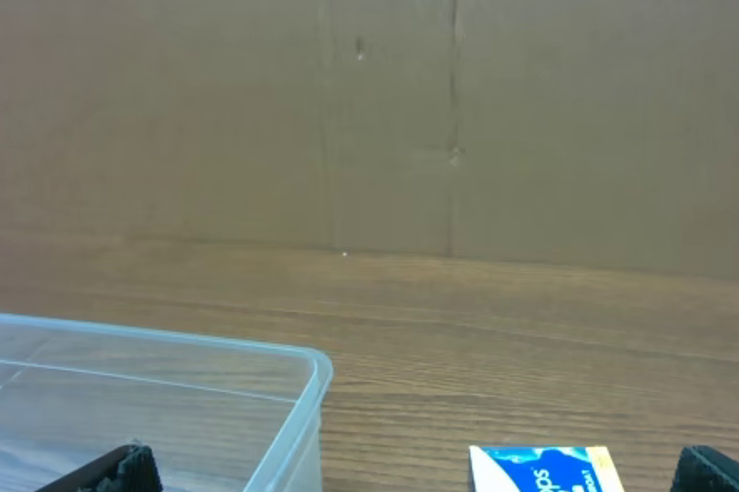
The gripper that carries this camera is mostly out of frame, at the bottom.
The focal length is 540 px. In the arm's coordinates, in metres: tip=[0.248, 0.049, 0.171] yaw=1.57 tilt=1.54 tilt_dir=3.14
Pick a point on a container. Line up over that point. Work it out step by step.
Container: pixel (17, 394)
Going straight down, the gripper lands: below the image
Offset right in the image ~ -0.263 m
Offset up in the image ~ 0.216 m
Image right, in the arm's axes = (cos(yaw), sin(yaw)) = (cos(1.57), sin(1.57)) = (0.001, 1.000)
Image up, in the arm's axes = (-sin(yaw), cos(yaw)) = (-1.000, 0.001)
Move = offset right * image right + offset up * image up = -0.263 * (0.001, 1.000) + 0.216 * (-1.000, 0.001) = (-0.216, -0.263) m
Goal = tip + move = (0.248, 0.049) + (-0.216, -0.263) = (0.032, -0.214) m
Distance to move = sqrt((-0.216)**2 + (-0.263)**2) = 0.340 m
Lined up already (within 0.02 m)? 0.340 >= 0.02, so no
